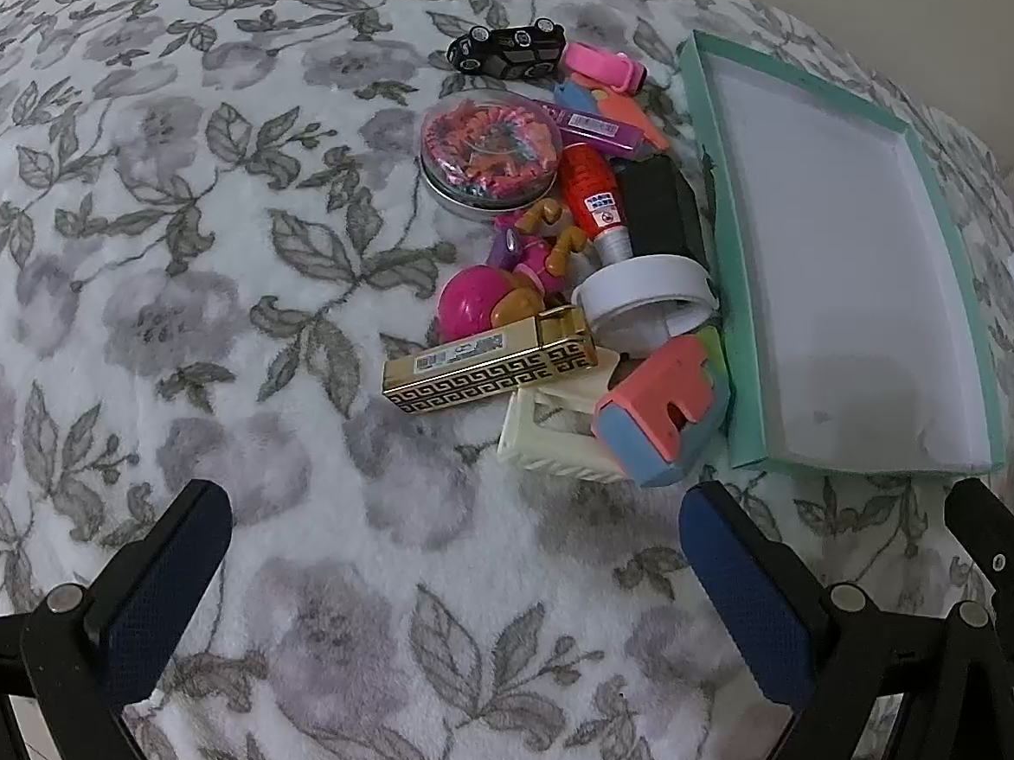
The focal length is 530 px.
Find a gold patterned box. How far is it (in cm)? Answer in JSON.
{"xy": [485, 365], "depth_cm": 18.5}
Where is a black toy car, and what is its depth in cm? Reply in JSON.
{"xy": [504, 53], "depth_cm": 27.7}
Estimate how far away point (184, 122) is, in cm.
27.0
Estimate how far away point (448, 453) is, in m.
0.207
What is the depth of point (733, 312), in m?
0.223
